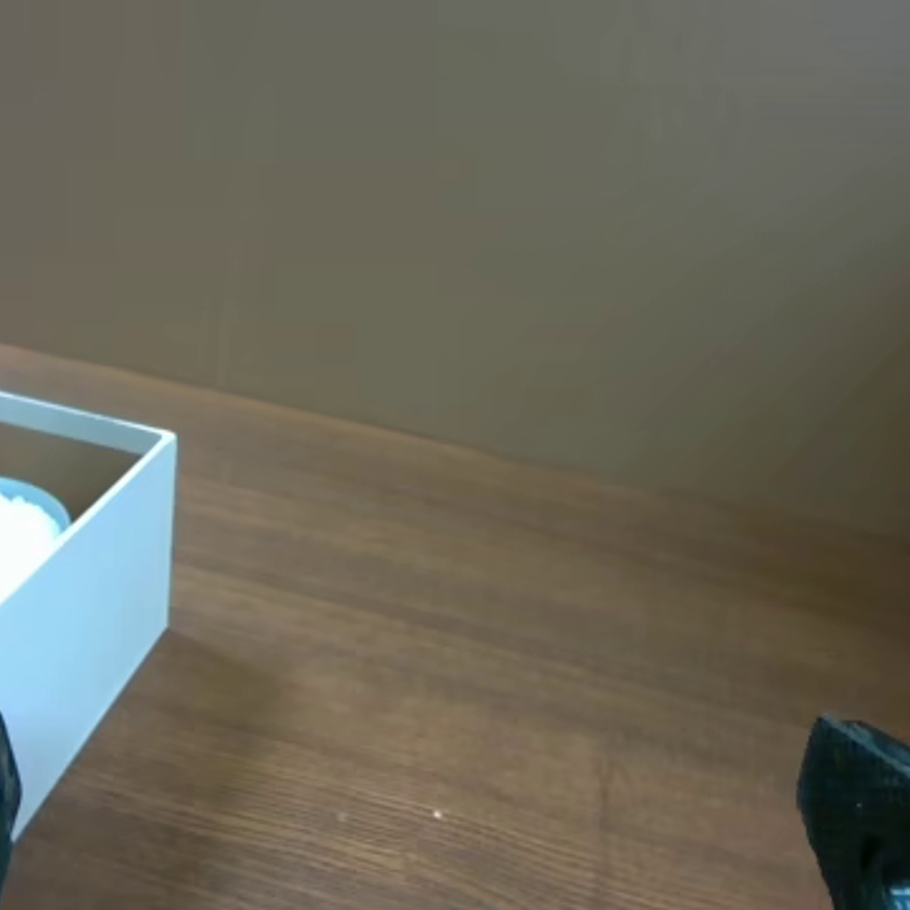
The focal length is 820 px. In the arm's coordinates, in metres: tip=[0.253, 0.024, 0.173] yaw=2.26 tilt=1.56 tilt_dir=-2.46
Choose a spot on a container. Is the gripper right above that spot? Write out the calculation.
Container: pixel (41, 658)
Going straight down, the gripper lands: below the picture
Offset right in the picture: about -0.104 m
Offset up in the picture: about 0.139 m
Picture right, in the arm's axes = (cos(yaw), sin(yaw)) = (cos(2.26), sin(2.26)) = (-0.636, 0.772)
Picture up, in the arm's axes = (-sin(yaw), cos(yaw)) = (-0.772, -0.636)
Move = offset right * picture right + offset up * picture up = -0.104 * (-0.636, 0.772) + 0.139 * (-0.772, -0.636) = (-0.041, -0.169) m
Target = tip + move = (0.253, 0.024) + (-0.041, -0.169) = (0.212, -0.145) m
Length of the move = sqrt((-0.041)^2 + (-0.169)^2) = 0.174 m
Lined up (within 0.02 m)? 0.174 >= 0.02, so no
